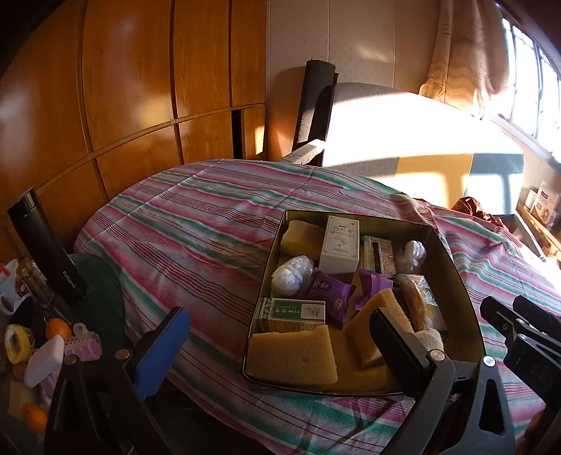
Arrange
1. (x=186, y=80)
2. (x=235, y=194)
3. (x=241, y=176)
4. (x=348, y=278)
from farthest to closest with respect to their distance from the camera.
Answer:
(x=186, y=80) > (x=241, y=176) > (x=235, y=194) > (x=348, y=278)

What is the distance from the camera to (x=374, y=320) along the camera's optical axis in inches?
3.86

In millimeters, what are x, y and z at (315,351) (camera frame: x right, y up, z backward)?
(31, -93, -169)

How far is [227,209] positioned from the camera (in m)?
0.449

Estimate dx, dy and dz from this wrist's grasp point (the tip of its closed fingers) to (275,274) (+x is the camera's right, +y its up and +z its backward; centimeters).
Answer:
(-0.4, -0.1, -12.6)

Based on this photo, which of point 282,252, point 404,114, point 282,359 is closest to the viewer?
point 282,359

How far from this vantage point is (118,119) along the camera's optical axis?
18.96 inches

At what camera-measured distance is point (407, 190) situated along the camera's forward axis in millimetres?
881

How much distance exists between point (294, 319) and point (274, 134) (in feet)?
4.666

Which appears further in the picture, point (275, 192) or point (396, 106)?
point (396, 106)

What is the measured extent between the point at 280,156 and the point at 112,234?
4.178 ft

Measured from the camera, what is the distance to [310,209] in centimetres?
45.3

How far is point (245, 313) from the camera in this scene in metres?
0.263

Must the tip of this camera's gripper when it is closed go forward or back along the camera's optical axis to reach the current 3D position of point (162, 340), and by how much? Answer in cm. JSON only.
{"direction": "back", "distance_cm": 5.5}

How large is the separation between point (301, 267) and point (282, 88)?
1349 millimetres

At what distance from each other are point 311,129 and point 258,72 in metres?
0.549

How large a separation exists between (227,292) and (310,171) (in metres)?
0.415

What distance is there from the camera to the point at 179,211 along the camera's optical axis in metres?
0.453

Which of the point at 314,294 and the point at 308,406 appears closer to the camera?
the point at 308,406

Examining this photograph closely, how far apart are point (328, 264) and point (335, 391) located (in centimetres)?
16.2

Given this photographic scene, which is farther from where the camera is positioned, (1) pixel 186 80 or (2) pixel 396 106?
(2) pixel 396 106

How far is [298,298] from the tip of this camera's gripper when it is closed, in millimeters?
135

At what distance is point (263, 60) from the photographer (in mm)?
1000

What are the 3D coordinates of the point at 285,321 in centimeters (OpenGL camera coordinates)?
(0.7, -8.0, -21.7)

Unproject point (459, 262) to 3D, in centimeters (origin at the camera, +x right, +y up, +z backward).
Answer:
(36.5, -3.5, -32.1)

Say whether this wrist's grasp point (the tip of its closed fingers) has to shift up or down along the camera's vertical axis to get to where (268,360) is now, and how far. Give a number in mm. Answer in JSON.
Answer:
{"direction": "down", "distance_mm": 65}

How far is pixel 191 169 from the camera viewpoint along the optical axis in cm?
66.0
